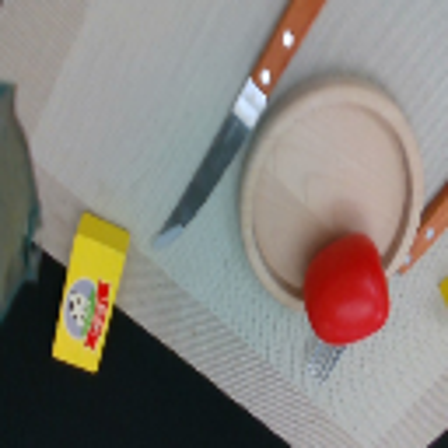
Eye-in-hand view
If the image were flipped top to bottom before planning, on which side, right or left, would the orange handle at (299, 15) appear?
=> Right.
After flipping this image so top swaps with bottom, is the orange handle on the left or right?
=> Right.
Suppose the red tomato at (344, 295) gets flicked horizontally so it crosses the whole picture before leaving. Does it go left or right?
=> Left.
